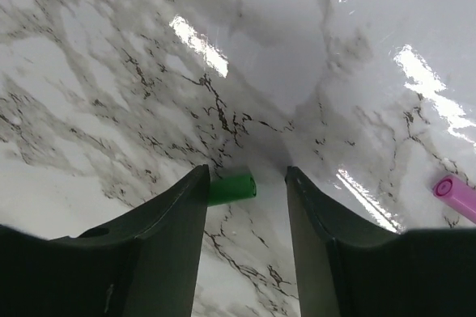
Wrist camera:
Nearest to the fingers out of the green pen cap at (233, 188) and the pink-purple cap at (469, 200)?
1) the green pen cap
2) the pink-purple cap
1
